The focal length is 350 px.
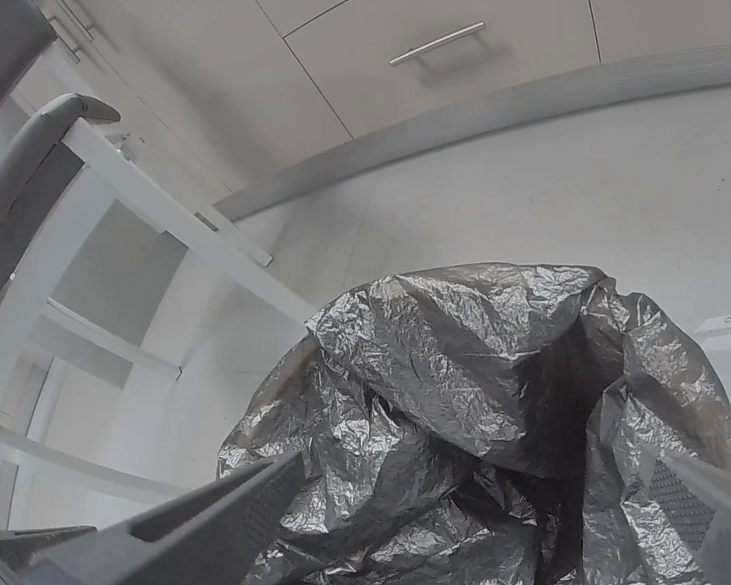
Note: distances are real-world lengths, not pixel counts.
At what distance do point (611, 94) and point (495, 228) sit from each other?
346mm

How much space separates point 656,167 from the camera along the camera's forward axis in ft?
1.214

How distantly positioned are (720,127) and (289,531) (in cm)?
69.9

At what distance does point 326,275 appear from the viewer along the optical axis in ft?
2.154

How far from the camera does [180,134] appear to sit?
735mm

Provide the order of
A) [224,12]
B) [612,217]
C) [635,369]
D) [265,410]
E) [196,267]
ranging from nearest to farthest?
[635,369]
[265,410]
[612,217]
[224,12]
[196,267]

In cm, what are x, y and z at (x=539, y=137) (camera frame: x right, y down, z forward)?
(29.6, -27.8, 53.9)

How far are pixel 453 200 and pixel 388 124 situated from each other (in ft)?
0.627

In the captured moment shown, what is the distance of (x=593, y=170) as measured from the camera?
434 mm

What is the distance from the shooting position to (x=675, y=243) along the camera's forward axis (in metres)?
0.307

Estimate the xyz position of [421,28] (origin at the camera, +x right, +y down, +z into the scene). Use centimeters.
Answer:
(6.3, -39.0, 44.3)

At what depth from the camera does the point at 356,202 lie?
73.8 centimetres

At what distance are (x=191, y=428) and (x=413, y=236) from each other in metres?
0.568

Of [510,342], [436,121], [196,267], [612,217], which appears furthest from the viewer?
[196,267]

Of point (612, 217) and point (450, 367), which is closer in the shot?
point (450, 367)

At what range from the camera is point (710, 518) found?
0.042 m

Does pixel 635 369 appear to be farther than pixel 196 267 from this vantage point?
No

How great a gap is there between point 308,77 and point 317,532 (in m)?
0.635

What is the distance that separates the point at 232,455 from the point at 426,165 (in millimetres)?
629

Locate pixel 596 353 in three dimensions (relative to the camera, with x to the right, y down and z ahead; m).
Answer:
(0.086, 0.025, 0.114)

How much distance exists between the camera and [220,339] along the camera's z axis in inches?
30.15

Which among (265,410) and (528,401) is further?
(265,410)

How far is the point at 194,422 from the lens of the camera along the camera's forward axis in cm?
68.2
